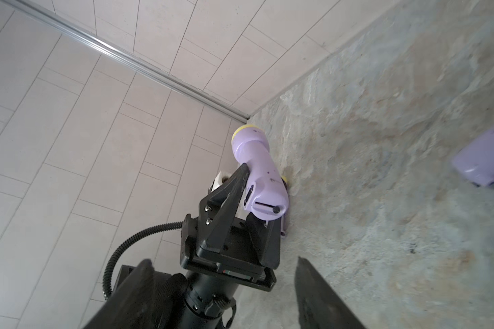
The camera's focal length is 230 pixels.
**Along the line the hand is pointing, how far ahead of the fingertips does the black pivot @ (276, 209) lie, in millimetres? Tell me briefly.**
The black pivot @ (276, 209): 98 mm.

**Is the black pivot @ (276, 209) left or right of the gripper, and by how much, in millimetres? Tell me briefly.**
Roughly 49 mm right.

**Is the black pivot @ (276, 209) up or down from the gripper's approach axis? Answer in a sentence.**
It's down in the gripper's frame.

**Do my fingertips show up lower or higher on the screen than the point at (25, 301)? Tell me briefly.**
In the camera image, the fingertips appear higher than the point at (25, 301).

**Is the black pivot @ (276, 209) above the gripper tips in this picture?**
Yes.

